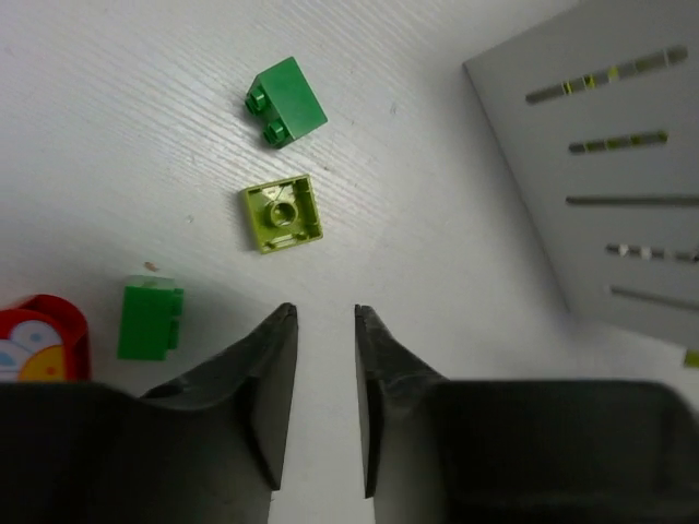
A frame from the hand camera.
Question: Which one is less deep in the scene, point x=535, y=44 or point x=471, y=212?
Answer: point x=535, y=44

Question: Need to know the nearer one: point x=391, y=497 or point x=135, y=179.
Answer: point x=391, y=497

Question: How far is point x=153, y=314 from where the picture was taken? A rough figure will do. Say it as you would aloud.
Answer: eighteen centimetres

